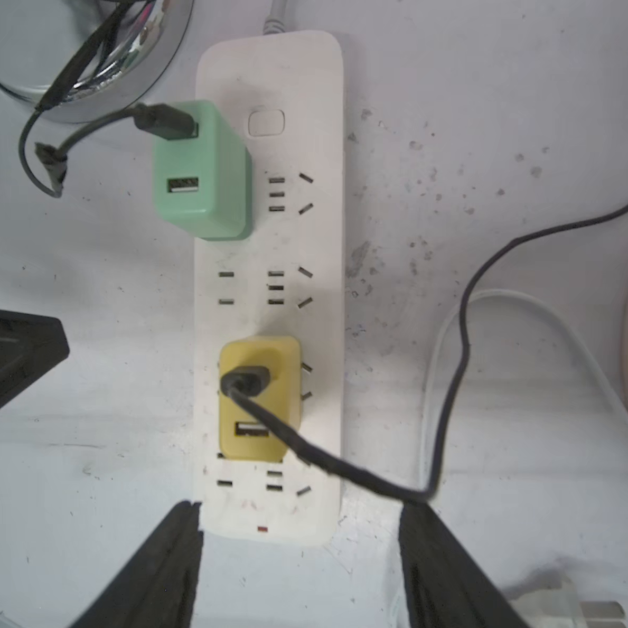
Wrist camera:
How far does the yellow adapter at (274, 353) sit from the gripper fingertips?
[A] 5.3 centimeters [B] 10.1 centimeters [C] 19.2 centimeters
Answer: [A]
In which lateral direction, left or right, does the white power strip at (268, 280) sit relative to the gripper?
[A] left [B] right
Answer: [A]
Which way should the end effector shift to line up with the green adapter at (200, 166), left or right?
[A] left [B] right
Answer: [A]
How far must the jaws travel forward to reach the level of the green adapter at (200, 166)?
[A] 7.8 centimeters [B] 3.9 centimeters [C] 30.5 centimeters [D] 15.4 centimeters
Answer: [A]
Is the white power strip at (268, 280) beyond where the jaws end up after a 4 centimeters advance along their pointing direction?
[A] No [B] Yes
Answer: [B]
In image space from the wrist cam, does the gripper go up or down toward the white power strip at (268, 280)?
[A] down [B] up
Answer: [B]
